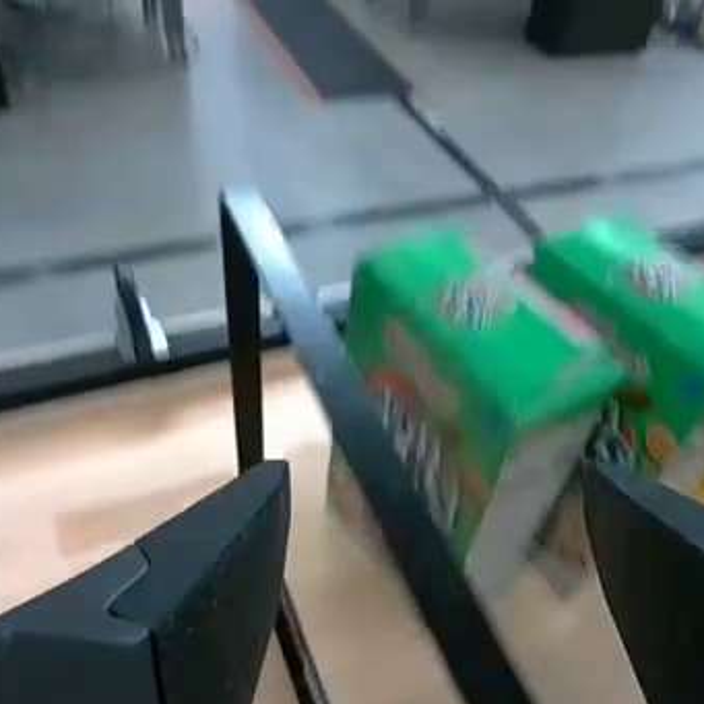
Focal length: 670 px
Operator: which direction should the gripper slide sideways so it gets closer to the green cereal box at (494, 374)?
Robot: Right.
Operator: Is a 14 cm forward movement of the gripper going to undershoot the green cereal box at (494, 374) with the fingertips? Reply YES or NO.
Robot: NO.
